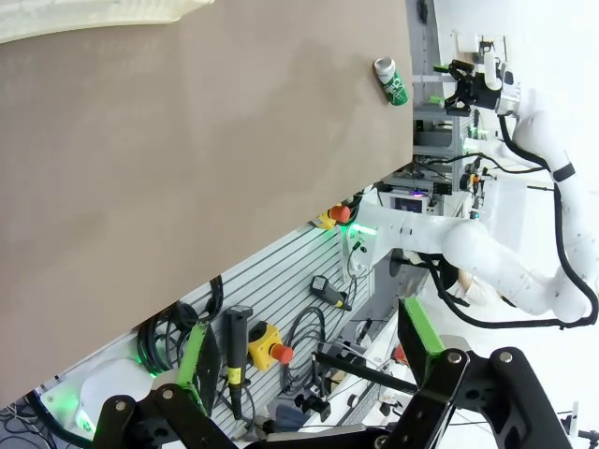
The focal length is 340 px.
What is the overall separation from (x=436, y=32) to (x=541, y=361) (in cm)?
395.0

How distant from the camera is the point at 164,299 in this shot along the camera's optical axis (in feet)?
1.320

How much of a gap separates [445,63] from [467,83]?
146.87 inches

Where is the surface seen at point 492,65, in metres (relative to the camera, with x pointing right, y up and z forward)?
(0.416, 0.354, 0.591)

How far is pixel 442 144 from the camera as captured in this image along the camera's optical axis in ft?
8.343

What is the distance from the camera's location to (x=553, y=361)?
2.489 m

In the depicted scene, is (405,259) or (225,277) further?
(405,259)

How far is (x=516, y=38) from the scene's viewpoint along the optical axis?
295.7 centimetres

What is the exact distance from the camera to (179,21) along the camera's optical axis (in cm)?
34.1

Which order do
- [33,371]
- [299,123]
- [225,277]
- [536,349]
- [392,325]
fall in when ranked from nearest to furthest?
[33,371], [299,123], [225,277], [392,325], [536,349]

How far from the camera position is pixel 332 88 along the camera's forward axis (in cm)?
61.9

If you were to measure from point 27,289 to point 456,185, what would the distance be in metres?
2.672

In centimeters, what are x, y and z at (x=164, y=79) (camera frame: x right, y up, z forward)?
(-15.8, 17.5, 34.9)

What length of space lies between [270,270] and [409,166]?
2410mm

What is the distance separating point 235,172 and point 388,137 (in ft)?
1.740

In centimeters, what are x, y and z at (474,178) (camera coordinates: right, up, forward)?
(146.2, 43.3, 257.7)

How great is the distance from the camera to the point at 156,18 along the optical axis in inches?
11.88

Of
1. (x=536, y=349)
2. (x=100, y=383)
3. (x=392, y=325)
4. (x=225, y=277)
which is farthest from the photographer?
(x=536, y=349)

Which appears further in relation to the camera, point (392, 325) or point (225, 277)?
point (392, 325)

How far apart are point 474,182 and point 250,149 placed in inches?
103.29

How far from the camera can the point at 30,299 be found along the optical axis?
0.863 feet

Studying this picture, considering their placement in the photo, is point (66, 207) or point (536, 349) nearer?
point (66, 207)

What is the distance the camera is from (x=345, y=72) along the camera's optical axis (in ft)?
2.115
